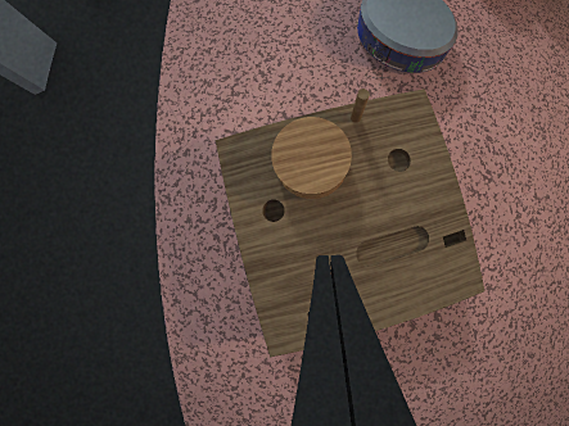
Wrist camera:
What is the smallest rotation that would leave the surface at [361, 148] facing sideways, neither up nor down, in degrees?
90

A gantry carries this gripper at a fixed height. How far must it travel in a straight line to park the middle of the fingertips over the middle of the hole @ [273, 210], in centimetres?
4

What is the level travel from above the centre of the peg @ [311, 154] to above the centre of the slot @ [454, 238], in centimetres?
10

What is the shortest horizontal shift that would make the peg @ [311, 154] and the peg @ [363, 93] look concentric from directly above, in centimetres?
4

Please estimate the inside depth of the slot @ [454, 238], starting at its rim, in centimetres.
1

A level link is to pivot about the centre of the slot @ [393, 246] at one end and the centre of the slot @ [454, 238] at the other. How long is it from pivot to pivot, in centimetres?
4

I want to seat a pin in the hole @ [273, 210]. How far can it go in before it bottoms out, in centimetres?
1

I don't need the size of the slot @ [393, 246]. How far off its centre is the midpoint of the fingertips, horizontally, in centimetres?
4

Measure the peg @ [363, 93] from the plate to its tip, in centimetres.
3

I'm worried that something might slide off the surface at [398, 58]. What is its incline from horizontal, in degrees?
89

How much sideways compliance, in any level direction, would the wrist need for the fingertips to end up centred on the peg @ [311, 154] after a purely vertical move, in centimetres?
5

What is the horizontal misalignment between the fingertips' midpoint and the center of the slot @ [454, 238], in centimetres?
8

